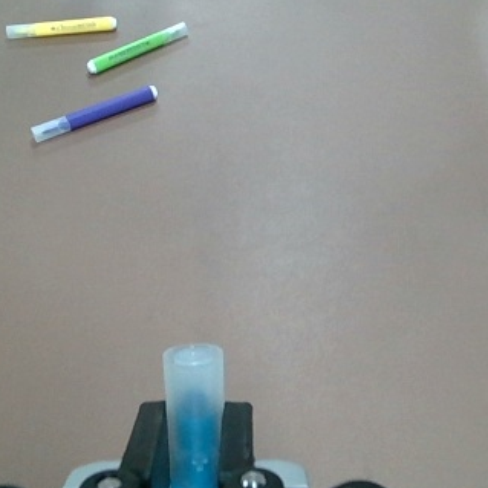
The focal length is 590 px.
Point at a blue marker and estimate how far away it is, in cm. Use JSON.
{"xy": [144, 95], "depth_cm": 60.3}
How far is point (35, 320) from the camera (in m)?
0.43
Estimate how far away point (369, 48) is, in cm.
67.8
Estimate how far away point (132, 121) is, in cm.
59.1
